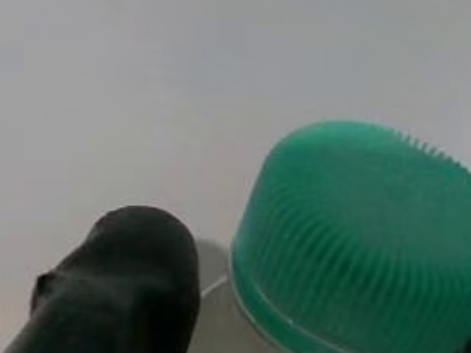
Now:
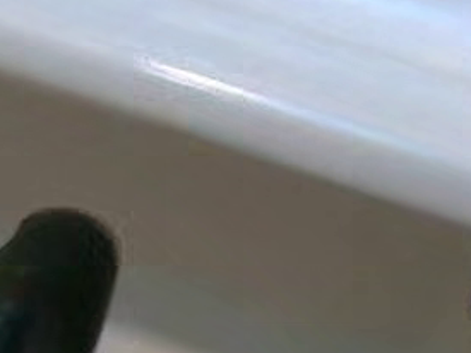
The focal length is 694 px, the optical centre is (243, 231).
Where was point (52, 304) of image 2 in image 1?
on the gripper
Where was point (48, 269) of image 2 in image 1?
on the gripper
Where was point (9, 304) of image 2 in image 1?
on the gripper
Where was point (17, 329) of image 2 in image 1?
on the gripper
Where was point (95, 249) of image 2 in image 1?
on the gripper
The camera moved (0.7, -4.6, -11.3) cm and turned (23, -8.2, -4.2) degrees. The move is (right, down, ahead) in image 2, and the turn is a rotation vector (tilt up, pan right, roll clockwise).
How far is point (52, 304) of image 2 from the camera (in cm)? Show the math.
In image 1: it moves with the camera, so can't triangulate
Estimated depth ≈ 7.7 cm
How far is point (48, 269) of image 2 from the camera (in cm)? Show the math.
In image 1: it moves with the camera, so can't triangulate
Estimated depth ≈ 8.1 cm
